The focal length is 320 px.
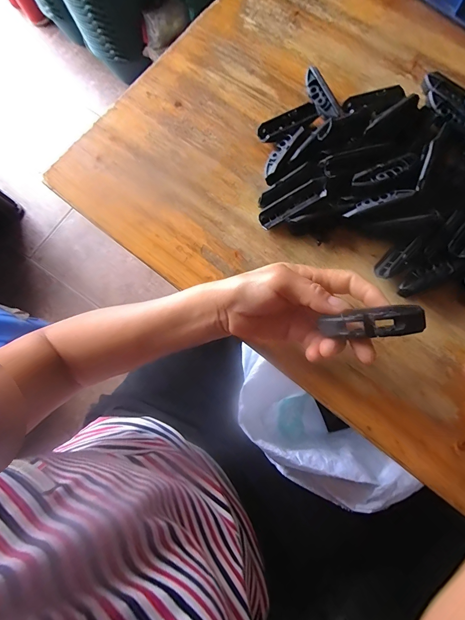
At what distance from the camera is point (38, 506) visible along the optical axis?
20.9cm

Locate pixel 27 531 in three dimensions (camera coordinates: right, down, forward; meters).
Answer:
(-0.116, 0.126, 0.195)

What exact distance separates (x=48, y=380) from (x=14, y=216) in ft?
4.029

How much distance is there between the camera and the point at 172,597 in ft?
0.715

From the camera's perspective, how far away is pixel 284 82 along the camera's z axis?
0.375 meters

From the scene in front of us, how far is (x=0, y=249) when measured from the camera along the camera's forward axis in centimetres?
135.4

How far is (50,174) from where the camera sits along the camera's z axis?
15.03 inches

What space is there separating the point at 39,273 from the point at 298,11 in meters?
1.161

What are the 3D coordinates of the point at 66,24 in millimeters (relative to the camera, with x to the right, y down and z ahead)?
(-680, -1179, 1312)

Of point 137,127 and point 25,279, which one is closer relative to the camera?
point 137,127

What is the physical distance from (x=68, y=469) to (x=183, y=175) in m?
0.298

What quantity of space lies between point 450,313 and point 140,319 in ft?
0.985

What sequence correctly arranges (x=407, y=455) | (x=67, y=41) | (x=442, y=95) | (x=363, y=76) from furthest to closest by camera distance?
(x=67, y=41), (x=363, y=76), (x=442, y=95), (x=407, y=455)

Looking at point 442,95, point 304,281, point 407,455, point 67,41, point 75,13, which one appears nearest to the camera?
point 304,281

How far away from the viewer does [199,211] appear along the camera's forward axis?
34.9 cm

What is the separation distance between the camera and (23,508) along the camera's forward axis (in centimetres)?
20.3

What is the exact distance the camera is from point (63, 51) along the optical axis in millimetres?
1506

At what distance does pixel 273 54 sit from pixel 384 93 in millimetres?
145

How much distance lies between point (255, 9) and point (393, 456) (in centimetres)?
54.9

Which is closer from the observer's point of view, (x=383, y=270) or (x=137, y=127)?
(x=383, y=270)

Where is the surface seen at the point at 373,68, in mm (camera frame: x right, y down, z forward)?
(172, -292, 369)

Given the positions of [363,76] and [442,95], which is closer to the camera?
[442,95]

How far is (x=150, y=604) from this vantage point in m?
0.208
